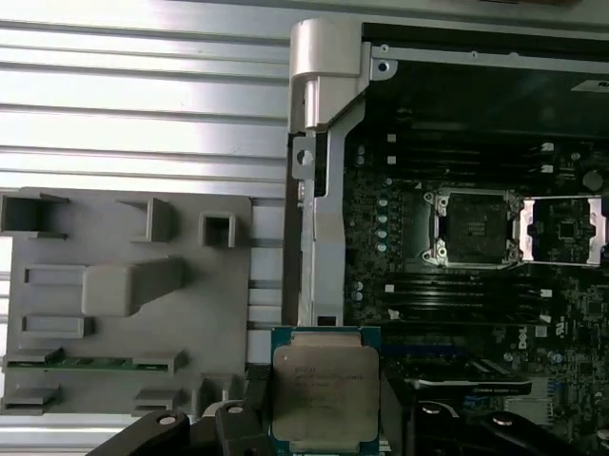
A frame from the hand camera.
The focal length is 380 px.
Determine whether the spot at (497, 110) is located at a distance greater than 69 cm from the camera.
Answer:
No
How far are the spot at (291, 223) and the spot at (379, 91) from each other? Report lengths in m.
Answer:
The direct distance between the spot at (291, 223) and the spot at (379, 91) works out to 0.139 m.
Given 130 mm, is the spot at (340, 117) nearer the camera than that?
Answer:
No
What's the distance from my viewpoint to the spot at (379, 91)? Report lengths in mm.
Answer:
In this image, the depth of the spot at (379, 91) is roughly 267 mm.
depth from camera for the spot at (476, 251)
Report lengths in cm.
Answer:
Measured from the camera, the spot at (476, 251) is 35.4 cm away.
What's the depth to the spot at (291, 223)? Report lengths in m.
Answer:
From the lens, the spot at (291, 223) is about 0.349 m away.
